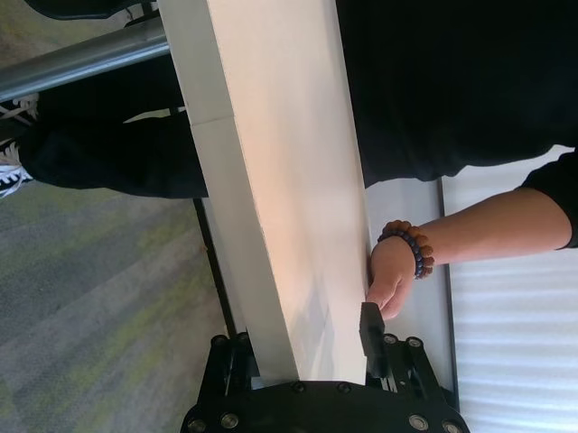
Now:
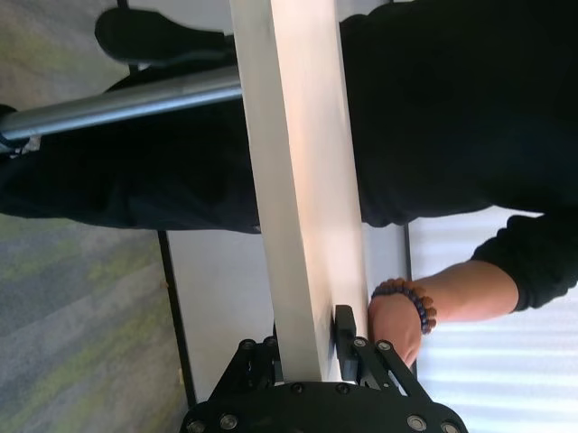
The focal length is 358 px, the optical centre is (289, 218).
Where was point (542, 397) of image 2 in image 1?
out of view
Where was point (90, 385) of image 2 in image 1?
[151, 341]
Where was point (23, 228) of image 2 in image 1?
[78, 201]
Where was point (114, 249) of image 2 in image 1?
[156, 217]
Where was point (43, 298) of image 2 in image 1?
[102, 264]
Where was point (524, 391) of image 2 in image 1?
[560, 328]
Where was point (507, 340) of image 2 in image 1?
[543, 281]
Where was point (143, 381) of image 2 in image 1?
[194, 336]
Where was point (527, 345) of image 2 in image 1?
[564, 285]
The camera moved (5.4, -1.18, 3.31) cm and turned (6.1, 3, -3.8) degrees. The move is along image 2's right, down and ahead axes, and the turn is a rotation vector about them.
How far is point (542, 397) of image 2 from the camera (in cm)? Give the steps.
Same point in image 1: out of view, so can't triangulate
Depth: about 124.0 cm
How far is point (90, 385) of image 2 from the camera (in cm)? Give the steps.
Same point in image 1: (151, 341)
Lens distortion: small
Corrected for the turn = (151, 341) rotated by (-6.1, -3, 3.8) degrees = (113, 378)
Disparity in x = 113 - 90 = 23 px
Pixels from centre = 113 - 289 = -176 px
Depth = (focal length * move right - pixels from centre * move ahead) / disparity = (358 * 5.4 - (-176) * 3.31) / 23 = (1933.2 - (-582.56)) / 23 = 2515.76 / 23 = 109.4 cm
